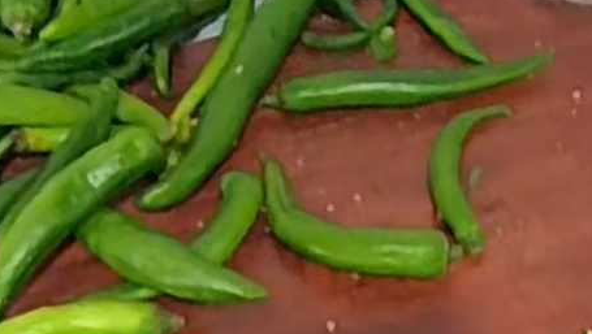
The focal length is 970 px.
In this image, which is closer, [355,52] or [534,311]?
[534,311]

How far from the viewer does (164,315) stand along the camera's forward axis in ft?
1.405

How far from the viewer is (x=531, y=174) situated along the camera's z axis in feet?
1.592

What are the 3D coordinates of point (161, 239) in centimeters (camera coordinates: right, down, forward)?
(-5.9, 3.2, 42.8)

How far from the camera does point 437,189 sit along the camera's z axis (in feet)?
1.554

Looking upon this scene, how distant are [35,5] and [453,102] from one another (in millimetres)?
240

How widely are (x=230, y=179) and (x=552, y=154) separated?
0.529 ft

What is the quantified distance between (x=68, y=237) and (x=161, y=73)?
0.117 m

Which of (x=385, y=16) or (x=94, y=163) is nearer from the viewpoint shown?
(x=94, y=163)

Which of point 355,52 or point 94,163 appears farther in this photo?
point 355,52

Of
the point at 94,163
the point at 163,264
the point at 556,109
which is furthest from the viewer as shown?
the point at 556,109

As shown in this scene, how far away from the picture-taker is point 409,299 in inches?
17.42

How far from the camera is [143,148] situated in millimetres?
464

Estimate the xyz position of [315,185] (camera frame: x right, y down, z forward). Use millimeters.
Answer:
(10, 9, 493)

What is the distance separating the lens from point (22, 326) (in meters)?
0.423

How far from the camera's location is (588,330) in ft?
1.360

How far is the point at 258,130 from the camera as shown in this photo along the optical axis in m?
0.520

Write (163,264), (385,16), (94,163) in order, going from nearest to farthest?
(163,264), (94,163), (385,16)

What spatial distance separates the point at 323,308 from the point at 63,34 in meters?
0.230

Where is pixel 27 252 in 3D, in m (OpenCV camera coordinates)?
(-0.124, 0.040, 0.445)

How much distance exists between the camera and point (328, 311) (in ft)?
1.443

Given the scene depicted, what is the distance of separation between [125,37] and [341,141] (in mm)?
137

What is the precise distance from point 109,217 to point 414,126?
0.169 meters
